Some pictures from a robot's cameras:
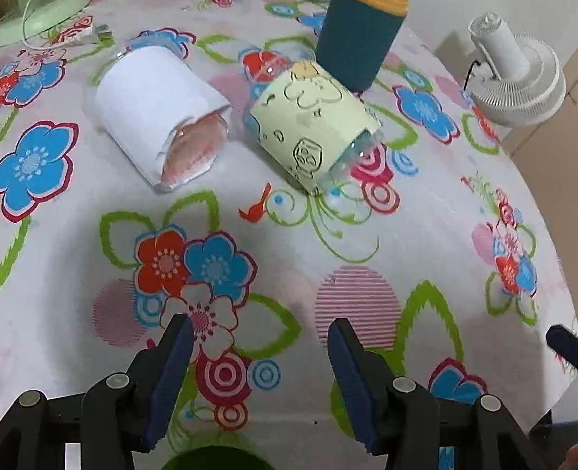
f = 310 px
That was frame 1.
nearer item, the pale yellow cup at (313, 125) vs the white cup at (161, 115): the white cup
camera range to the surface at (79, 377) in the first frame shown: 124 mm
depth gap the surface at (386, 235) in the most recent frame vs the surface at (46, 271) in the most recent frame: 62 mm
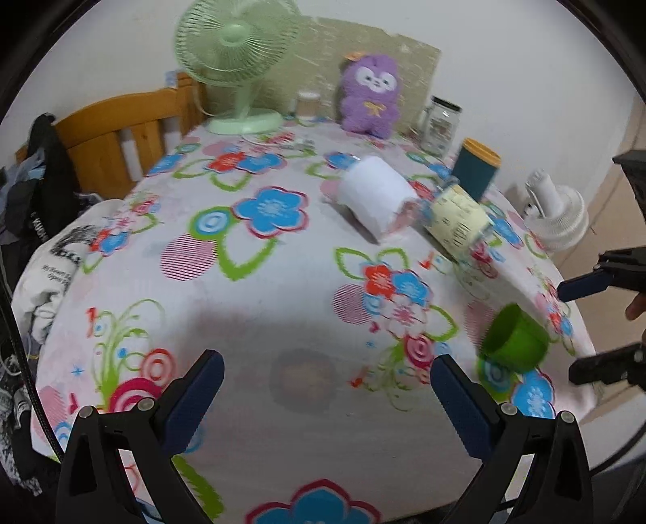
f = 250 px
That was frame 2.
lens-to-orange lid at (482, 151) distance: 253 mm
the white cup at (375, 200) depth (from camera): 214 mm
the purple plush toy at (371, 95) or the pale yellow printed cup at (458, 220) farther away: the purple plush toy
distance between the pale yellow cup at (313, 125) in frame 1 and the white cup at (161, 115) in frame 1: 79 mm
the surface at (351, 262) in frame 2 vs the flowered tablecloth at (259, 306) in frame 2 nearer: the flowered tablecloth at (259, 306) in frame 2
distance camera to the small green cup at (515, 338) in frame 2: 149 mm
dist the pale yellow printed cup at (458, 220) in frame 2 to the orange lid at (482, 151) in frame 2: 145 mm
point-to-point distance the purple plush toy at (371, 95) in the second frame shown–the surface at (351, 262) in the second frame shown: 432 mm
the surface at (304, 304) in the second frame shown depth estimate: 191 mm
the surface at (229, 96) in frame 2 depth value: 459 mm
